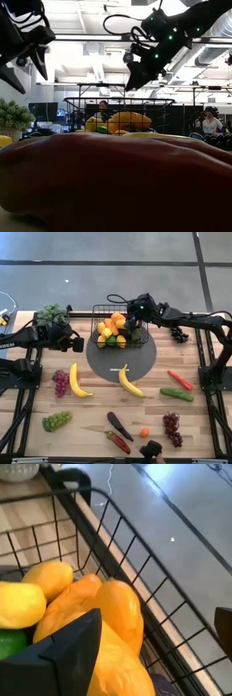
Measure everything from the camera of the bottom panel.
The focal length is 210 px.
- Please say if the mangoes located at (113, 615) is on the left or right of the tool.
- left
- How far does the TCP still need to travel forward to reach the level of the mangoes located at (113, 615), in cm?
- around 9.2 centimeters
